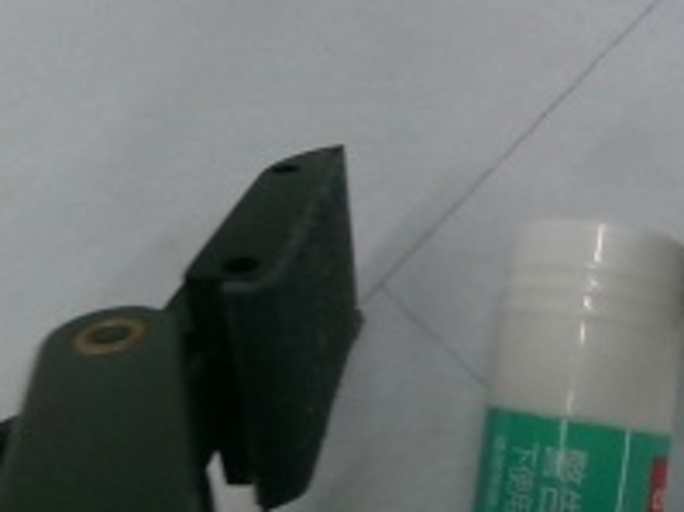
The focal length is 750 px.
In this photo, of the surface at (376, 42) and the glue stick near (582, 448), the more distant one is the surface at (376, 42).
Depth comparison of the surface at (386, 400) and the surface at (534, 355): the farther is the surface at (386, 400).
From the viewpoint of this photo, the surface at (417, 214) is 12 cm away.
distance from the surface at (376, 42) to the surface at (534, 355) is roughly 6 cm
